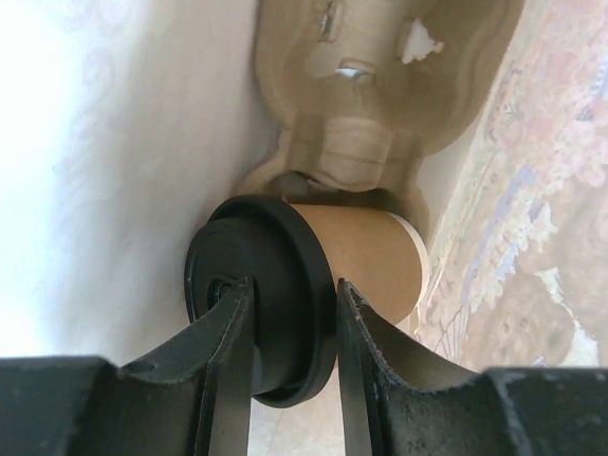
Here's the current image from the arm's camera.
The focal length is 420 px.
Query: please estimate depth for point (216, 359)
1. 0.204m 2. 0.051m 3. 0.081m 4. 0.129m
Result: 3
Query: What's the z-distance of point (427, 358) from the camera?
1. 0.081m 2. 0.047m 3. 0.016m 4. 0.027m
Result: 1
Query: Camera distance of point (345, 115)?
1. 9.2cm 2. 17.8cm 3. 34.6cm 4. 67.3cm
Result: 2
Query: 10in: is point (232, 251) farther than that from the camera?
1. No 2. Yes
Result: 1
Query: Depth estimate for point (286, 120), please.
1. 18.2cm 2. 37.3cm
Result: 1
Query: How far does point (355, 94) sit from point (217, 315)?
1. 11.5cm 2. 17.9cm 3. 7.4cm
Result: 1
